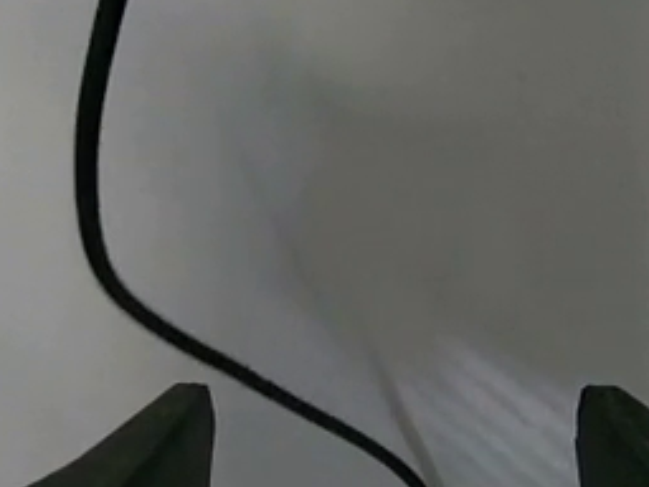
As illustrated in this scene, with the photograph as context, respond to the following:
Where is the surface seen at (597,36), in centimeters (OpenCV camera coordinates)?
(4.0, -3.1, 14.5)

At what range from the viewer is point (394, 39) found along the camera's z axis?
155mm

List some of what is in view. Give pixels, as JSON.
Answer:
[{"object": "cable", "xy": [112, 13]}]

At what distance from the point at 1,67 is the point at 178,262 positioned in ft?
0.152

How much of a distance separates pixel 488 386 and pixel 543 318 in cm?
1.6

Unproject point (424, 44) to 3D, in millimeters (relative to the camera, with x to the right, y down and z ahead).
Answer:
(16, -31, 154)

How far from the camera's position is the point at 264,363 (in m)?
0.179

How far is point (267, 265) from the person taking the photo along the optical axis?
17.4 centimetres

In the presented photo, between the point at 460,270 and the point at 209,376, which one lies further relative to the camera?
the point at 209,376

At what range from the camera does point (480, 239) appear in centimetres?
15.9

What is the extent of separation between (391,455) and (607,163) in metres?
0.064

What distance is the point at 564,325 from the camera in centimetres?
15.8

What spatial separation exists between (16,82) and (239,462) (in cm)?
7.9

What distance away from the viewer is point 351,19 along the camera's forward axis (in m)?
0.157

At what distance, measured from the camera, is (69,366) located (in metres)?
0.194

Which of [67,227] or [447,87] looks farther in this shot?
[67,227]

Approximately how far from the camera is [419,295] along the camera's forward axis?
166mm
